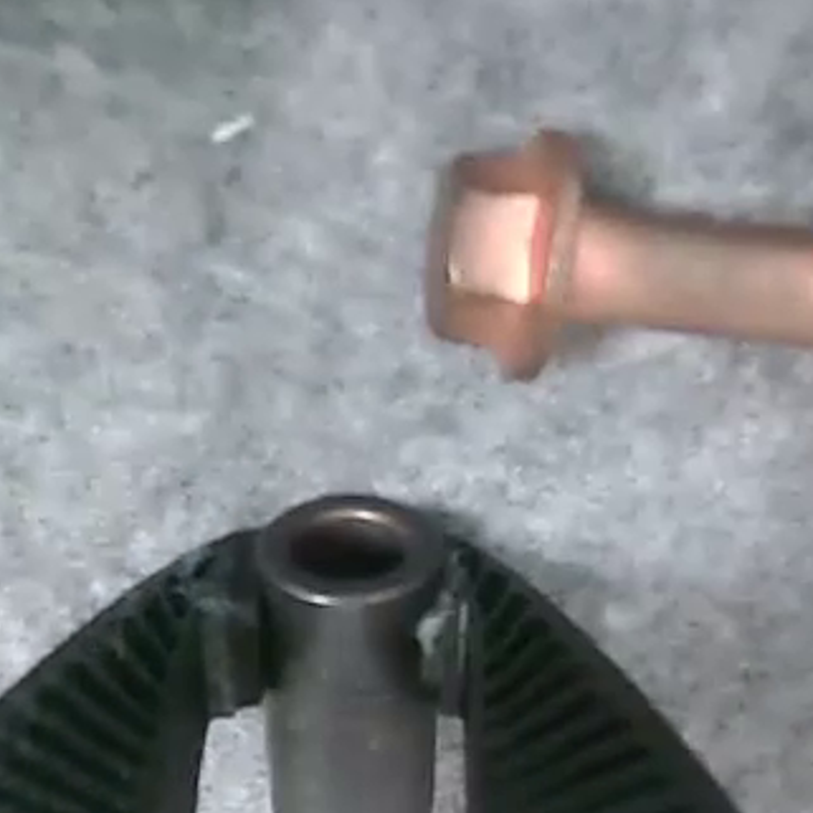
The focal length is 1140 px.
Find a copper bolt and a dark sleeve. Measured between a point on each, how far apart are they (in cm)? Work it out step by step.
Copper bolt: at (745, 284), depth ≈ 9.5 cm
Dark sleeve: at (345, 728), depth ≈ 11.3 cm
Difference across the image ≈ 5.4 cm
Depth difference = 11.3 - 9.5 = 1.8 cm
Total distance = √(difference across the image² + depth difference²) = √(5.4² + 1.8²) = 5.7 cm
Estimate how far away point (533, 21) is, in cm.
9.5
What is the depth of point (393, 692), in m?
0.11
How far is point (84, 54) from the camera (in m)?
0.10
